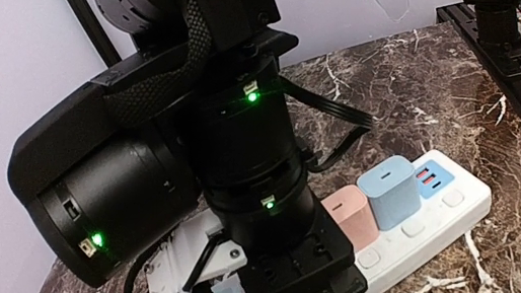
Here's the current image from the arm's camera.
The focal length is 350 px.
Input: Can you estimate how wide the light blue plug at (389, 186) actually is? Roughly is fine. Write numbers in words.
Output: Thirty-eight millimetres.
